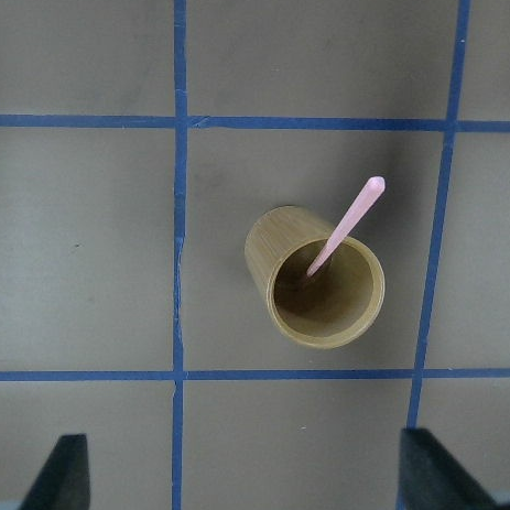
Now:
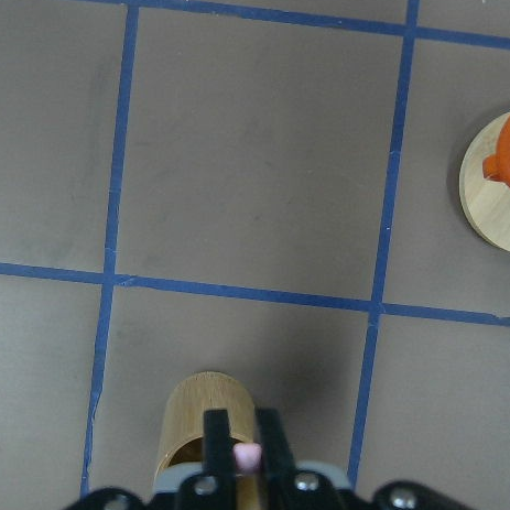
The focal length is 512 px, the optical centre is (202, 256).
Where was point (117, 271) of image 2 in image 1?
[189, 113]
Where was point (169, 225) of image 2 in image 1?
[238, 58]
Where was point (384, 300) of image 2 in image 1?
[460, 117]
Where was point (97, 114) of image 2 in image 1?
out of view
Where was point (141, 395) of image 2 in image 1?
[223, 236]
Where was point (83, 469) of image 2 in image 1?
[174, 312]
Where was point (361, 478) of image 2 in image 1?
[438, 295]
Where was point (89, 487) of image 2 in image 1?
[181, 327]
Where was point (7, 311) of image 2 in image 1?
[83, 164]
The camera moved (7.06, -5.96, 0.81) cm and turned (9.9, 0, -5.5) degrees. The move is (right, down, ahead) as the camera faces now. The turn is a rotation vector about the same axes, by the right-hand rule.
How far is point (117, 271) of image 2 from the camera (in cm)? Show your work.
Same point in image 1: (189, 113)
Lens distortion: small
With the camera's turn undone = (189, 113) rotated by (-9.9, 0, 5.5) degrees = (199, 204)
Shift in x = 199 - 117 = 82 px
Pixels from centre = 199 - 202 = -3 px
Depth = (focal length * move right - pixels from centre * move ahead) / shift = (512 * 7.06 - (-3) * 0.81) / 82 = (3614.72 - (-2.43)) / 82 = 3617.15 / 82 = 44.1 cm
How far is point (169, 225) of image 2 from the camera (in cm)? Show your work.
Same point in image 1: (238, 58)
Lens distortion: small
With the camera's turn undone = (238, 58) rotated by (-9.9, 0, 5.5) degrees = (250, 158)
Shift in x = 250 - 169 = 81 px
Pixels from centre = 250 - 202 = 48 px
Depth = (focal length * move right - pixels from centre * move ahead) / shift = (512 * 7.06 - 48 * 0.81) / 81 = (3614.72 - 38.88) / 81 = 3575.84 / 81 = 44.1 cm
